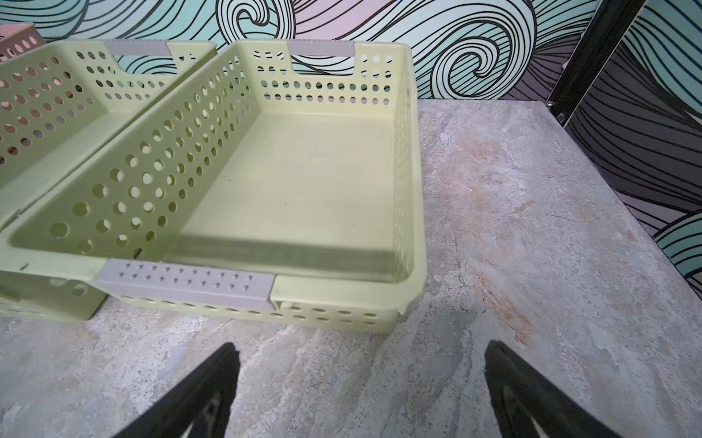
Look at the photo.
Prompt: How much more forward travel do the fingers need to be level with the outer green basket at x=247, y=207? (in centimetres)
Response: Around 15.4 cm to go.

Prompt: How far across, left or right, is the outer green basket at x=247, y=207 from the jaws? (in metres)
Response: Roughly 0.106 m to the left.

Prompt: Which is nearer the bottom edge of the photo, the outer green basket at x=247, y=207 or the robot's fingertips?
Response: The robot's fingertips are nearer the bottom of the photo than the outer green basket at x=247, y=207.

